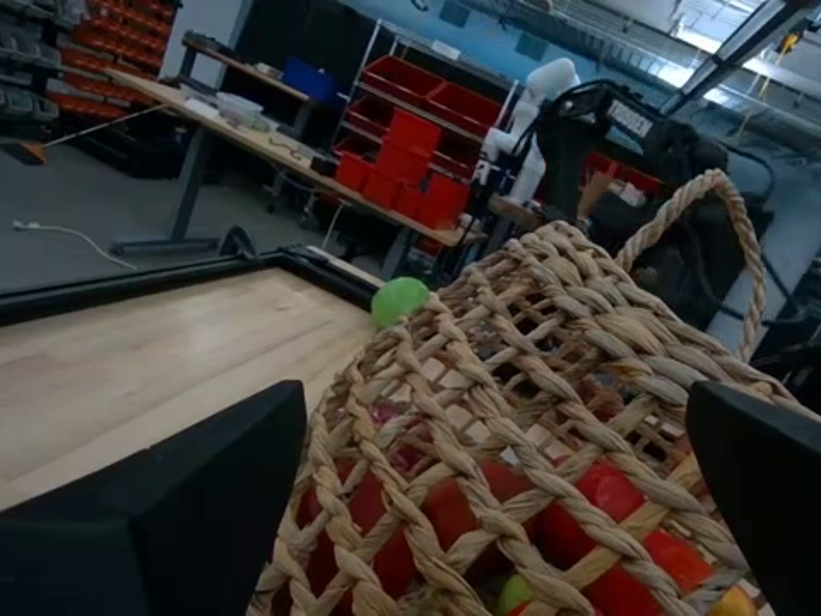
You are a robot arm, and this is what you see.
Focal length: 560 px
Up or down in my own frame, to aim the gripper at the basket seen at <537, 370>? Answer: Down.
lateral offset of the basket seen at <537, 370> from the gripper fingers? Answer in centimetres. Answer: Right: 1.6 cm.
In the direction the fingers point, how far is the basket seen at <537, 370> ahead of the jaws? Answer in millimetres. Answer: Roughly 68 mm.
